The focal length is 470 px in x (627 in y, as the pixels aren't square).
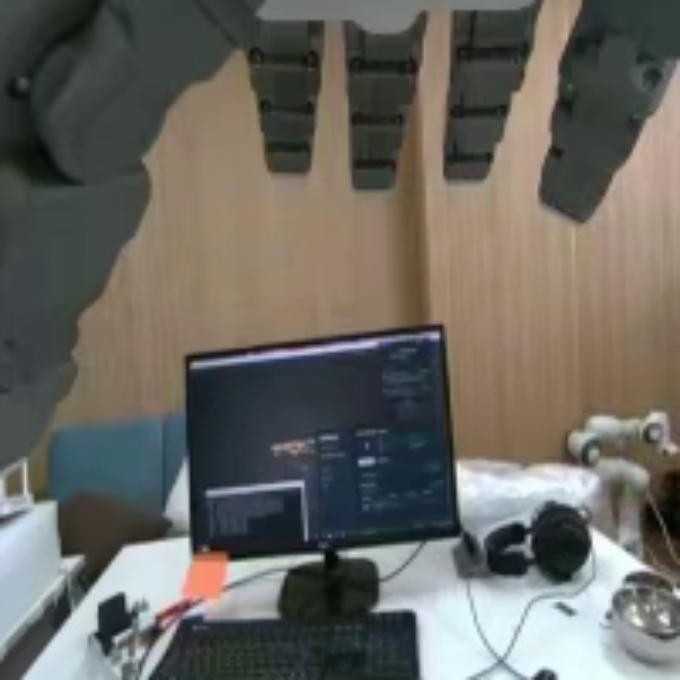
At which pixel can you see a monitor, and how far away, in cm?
[323,444], 94.6 cm

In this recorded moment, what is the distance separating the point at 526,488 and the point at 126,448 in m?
1.94

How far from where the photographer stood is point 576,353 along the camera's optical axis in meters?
2.60

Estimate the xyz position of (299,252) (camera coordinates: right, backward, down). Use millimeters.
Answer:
(-229, -2664, -377)

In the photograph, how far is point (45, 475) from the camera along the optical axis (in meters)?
2.47

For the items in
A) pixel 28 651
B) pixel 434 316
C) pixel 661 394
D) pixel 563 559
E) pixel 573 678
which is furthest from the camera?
pixel 661 394

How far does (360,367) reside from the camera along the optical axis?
95.6cm

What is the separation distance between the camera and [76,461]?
7.462 feet

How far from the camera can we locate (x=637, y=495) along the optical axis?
247.9cm

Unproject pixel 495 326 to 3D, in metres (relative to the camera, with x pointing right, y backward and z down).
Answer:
(0.863, -2.535, -0.056)

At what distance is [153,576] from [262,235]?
5.780 ft

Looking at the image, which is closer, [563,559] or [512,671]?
[512,671]

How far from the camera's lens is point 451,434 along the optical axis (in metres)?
0.94

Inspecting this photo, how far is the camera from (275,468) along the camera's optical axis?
0.95m

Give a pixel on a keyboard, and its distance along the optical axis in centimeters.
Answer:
[289,654], 78.0 centimeters

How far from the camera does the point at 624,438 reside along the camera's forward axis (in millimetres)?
2558

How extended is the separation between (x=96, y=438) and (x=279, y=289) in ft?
3.56

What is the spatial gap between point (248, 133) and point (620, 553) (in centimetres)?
234.5

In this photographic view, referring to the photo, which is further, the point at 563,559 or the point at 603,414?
the point at 603,414
